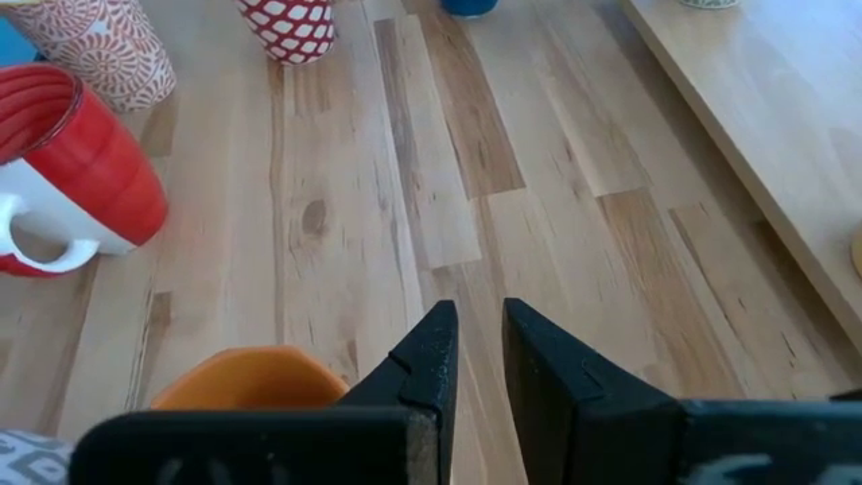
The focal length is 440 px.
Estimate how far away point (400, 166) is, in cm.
33.4
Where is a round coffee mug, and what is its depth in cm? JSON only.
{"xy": [82, 196], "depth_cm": 25.0}
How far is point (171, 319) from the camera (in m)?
0.282
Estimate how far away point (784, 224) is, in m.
0.242
